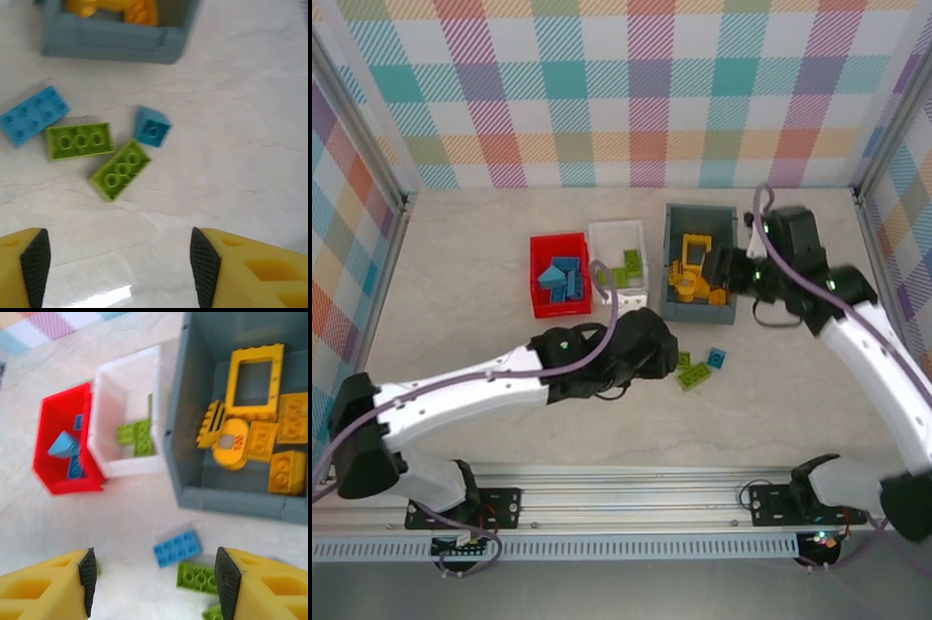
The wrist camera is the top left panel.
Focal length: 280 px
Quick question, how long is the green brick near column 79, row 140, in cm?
6.5cm
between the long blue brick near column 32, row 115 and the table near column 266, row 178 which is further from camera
The table
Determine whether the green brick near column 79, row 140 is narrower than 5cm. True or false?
True
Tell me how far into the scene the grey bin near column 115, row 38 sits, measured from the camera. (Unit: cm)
27.7cm
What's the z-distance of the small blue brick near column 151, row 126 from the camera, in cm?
30.8cm
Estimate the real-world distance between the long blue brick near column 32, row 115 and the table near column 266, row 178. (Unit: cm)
32.1cm
